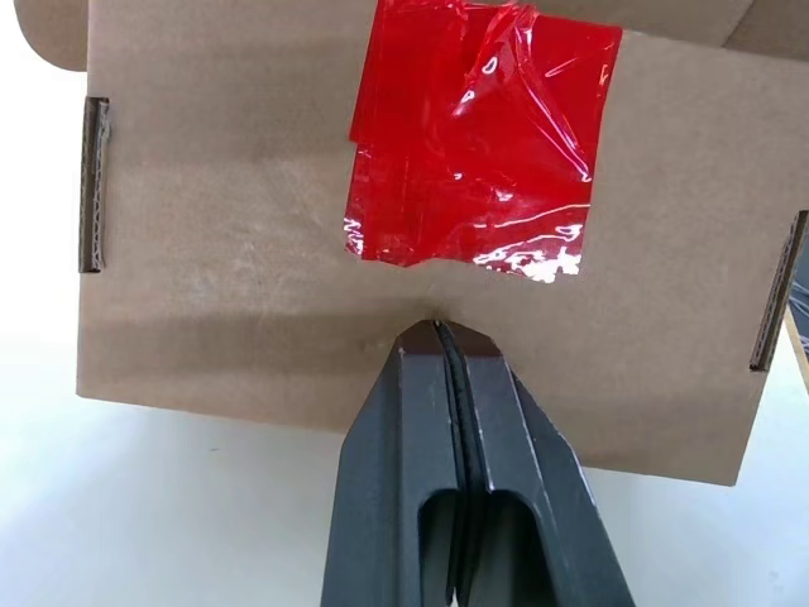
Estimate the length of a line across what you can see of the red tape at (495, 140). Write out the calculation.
Actual size ≈ 4.9 cm
Edge pixels: (355, 115), (595, 159)
Size in the image = √((595 − 355)² + (159 − 115)²) = 244 px
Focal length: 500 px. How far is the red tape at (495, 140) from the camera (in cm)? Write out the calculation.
Distance = focal length × actual size ÷ size in the image = 500 × 4.9 ÷ 244 = 10.0 cm
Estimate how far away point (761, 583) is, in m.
0.14
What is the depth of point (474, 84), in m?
0.10
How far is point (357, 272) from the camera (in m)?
0.10
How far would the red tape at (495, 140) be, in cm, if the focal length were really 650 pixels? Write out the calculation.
Distance = focal length × actual size ÷ size in the image = 650 × 4.9 ÷ 244 = 13.1 cm
